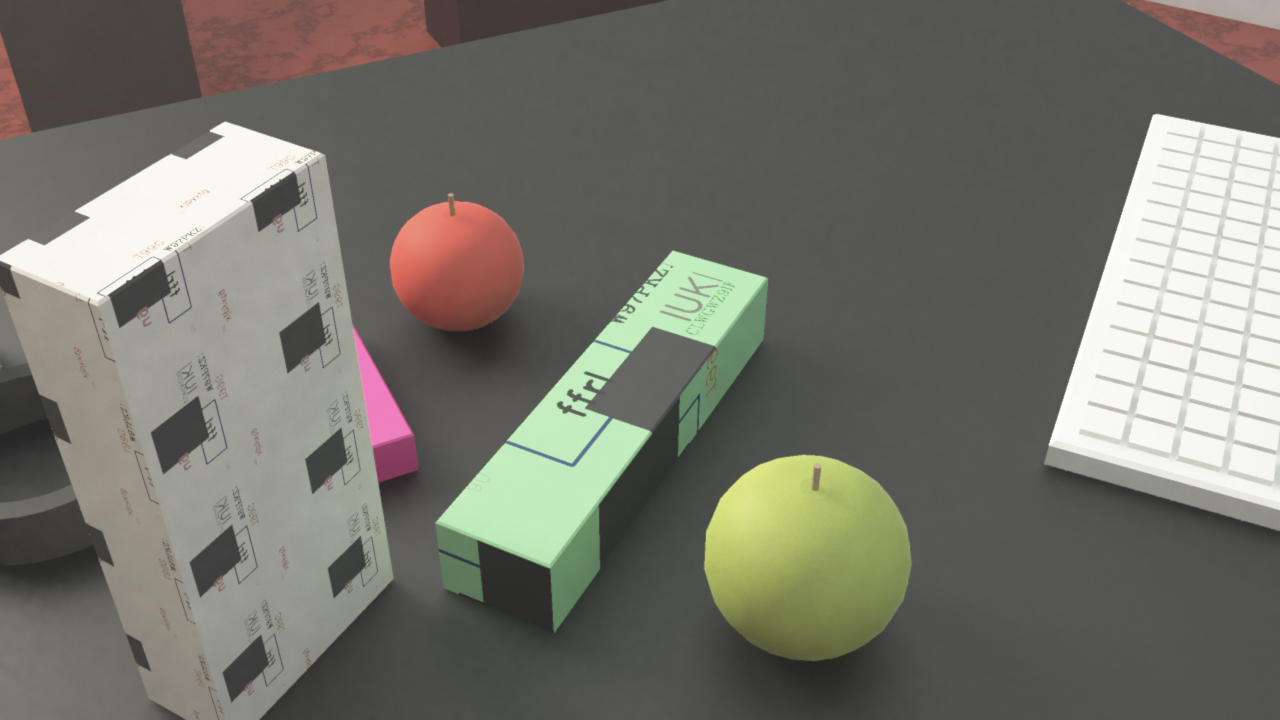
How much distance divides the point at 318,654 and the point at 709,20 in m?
0.54

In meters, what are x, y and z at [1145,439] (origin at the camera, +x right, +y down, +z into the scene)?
(0.201, 0.032, 0.532)

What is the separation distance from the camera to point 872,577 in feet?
1.41

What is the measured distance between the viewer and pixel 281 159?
1.242ft

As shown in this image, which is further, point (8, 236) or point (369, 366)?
point (8, 236)

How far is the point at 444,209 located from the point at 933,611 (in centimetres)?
27.0

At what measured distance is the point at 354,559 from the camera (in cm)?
46.6

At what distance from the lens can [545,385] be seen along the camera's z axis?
1.910 ft

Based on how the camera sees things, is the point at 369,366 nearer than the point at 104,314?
No

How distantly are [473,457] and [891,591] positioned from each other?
0.19 m

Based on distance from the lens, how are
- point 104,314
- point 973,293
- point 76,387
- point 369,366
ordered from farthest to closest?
point 973,293 → point 369,366 → point 76,387 → point 104,314

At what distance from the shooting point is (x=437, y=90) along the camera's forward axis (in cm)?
79.4

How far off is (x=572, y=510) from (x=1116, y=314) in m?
0.28

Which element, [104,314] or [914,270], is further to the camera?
[914,270]

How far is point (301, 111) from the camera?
773 mm

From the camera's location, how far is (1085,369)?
0.57m

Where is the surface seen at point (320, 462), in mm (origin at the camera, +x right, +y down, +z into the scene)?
(-102, 33, 429)

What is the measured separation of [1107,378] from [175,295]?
1.259 ft

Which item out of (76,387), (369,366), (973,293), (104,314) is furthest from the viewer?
(973,293)

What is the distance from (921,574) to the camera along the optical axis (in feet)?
1.63

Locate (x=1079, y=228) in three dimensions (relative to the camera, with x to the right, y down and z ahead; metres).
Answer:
(0.224, -0.067, 0.682)

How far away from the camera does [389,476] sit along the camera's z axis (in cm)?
53.4

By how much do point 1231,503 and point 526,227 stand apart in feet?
1.15
